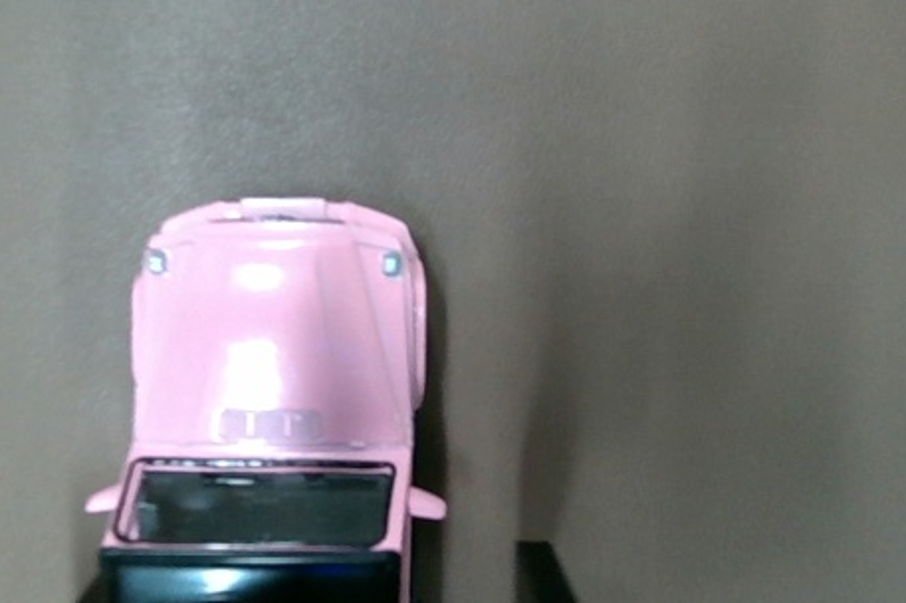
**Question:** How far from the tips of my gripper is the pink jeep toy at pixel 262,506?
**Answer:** Distance is 5.1 cm.

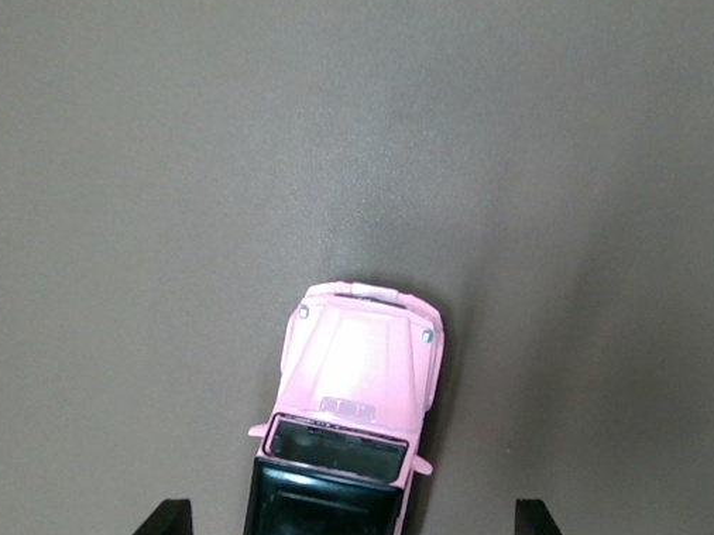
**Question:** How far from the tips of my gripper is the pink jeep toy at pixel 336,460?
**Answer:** Distance is 1.8 cm.

